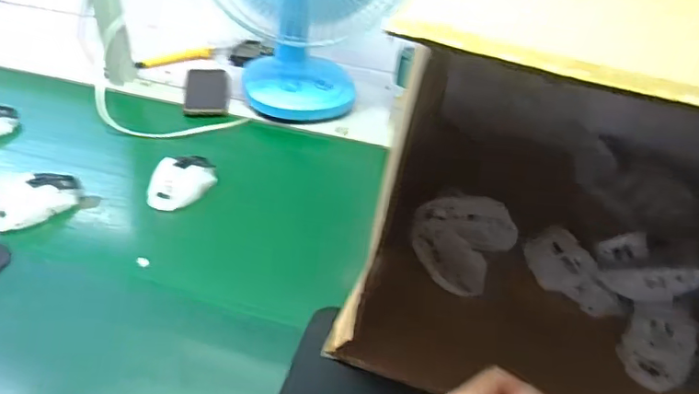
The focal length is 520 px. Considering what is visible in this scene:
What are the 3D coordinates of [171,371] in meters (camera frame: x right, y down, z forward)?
(-0.181, 0.177, 0.532)

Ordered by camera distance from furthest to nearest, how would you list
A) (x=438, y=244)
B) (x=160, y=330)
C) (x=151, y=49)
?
(x=151, y=49) > (x=438, y=244) > (x=160, y=330)

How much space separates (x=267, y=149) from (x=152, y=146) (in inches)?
7.45

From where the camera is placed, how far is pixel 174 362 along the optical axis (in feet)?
1.775

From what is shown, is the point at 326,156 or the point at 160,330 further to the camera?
the point at 326,156

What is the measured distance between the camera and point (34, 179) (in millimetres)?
675

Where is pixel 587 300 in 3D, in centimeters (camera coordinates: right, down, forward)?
(29.1, 12.6, 64.0)

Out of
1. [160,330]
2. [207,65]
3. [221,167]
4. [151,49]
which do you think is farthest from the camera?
[151,49]

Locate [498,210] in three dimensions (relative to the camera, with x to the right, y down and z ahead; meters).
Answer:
(0.190, 0.017, 0.665)

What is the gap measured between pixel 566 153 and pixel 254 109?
1.709 ft

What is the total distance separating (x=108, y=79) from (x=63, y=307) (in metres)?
0.514

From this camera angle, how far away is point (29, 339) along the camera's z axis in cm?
54.6

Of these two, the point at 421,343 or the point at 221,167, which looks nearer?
the point at 421,343

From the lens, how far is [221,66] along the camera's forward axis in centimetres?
104.5

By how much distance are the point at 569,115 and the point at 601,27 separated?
0.314 meters

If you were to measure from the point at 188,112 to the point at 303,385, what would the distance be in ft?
1.855

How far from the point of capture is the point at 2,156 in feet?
2.643

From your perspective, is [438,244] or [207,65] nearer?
[438,244]

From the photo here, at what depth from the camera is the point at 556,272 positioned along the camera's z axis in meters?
0.635

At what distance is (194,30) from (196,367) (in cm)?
88.8

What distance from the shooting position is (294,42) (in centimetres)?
90.6

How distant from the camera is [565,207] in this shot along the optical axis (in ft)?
2.654

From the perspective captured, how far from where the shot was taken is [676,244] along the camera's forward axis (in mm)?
695
